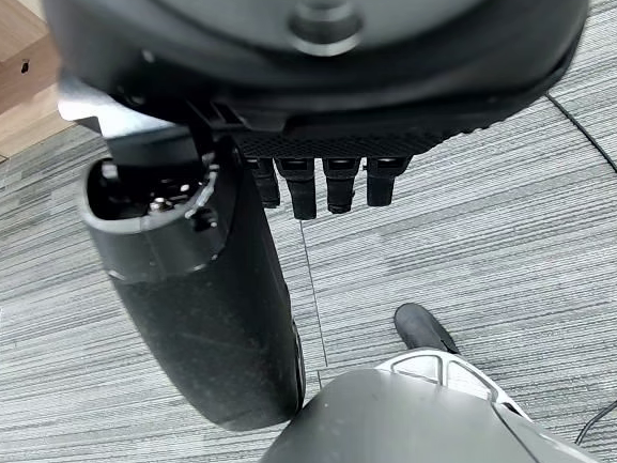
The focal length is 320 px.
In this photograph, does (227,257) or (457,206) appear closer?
(227,257)

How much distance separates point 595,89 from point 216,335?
2.616 ft

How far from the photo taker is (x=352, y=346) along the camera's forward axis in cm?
61.4

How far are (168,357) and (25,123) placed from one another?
134.4 cm

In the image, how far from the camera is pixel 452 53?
0.051 metres

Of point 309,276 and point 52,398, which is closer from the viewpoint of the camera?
point 309,276

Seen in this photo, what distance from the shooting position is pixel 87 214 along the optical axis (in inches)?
2.41

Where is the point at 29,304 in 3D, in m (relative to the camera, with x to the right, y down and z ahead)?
(-0.844, 0.221, 0.982)

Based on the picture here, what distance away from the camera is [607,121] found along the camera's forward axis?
567mm

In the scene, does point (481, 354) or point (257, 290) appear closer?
point (257, 290)

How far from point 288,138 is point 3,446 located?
1323 millimetres

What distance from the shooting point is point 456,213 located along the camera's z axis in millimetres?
611

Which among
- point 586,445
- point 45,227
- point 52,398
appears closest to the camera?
point 586,445

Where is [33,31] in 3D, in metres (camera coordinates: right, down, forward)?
(-0.870, -0.632, 1.041)

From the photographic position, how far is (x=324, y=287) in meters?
0.666

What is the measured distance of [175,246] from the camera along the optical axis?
6.2 centimetres

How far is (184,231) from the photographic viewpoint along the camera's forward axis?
61mm

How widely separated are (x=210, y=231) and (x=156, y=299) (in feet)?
0.064

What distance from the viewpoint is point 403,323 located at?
0.576 metres

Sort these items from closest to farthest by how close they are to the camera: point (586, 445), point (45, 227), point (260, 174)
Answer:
point (260, 174)
point (586, 445)
point (45, 227)

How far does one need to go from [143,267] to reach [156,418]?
848mm

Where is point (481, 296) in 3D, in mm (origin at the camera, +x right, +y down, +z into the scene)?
(301, 114, 559)

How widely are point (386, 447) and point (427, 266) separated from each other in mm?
536
